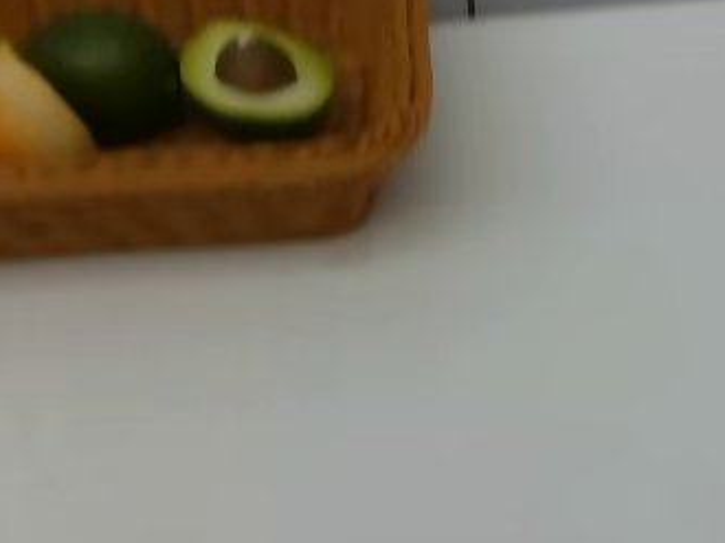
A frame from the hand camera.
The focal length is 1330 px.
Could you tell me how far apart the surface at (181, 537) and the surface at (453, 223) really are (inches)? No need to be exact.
7 inches
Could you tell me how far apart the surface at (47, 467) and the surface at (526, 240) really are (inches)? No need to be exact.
8 inches
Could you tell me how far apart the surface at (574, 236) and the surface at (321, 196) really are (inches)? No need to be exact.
5 inches
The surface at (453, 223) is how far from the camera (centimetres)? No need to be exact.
59 centimetres
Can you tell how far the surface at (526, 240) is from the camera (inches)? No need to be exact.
23 inches
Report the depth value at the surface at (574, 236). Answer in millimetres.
574 millimetres
